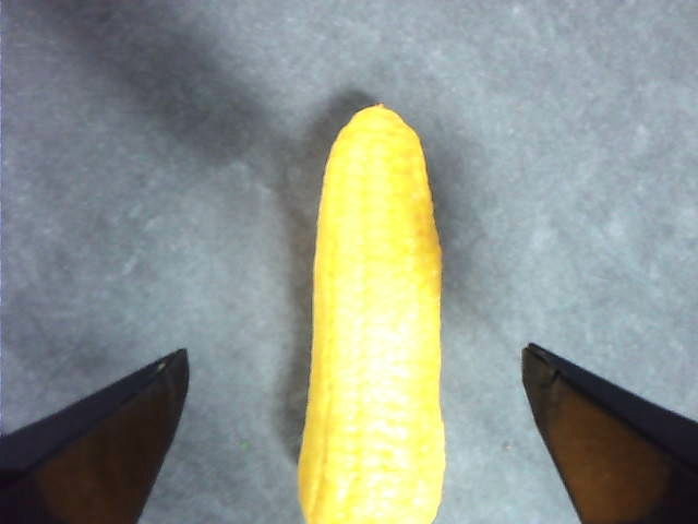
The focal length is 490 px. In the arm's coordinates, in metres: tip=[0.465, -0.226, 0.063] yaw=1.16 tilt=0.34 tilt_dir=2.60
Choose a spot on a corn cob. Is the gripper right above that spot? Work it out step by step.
Corn cob: at (376, 329)
Going straight down, the gripper lands at: (354, 351)
Error right in the image ≈ 0.006 m
Error up in the image ≈ 0.007 m
Image right, in the arm's axes = (cos(yaw), sin(yaw)) = (cos(1.16), sin(1.16)) = (0.399, 0.917)
Image up, in the arm's axes = (-sin(yaw), cos(yaw)) = (-0.917, 0.399)
Move = error right × image right + error up × image up = 0.006 × (0.399, 0.917) + 0.007 × (-0.917, 0.399) = (-0.004, 0.008) m
New position = tip + move = (0.465, -0.226) + (-0.004, 0.008) = (0.461, -0.218) m
Length of the move = √((-0.004)² + 0.008²) = 0.009 m
Lined up (within 0.02 m)? 0.009 < 0.02, so yes
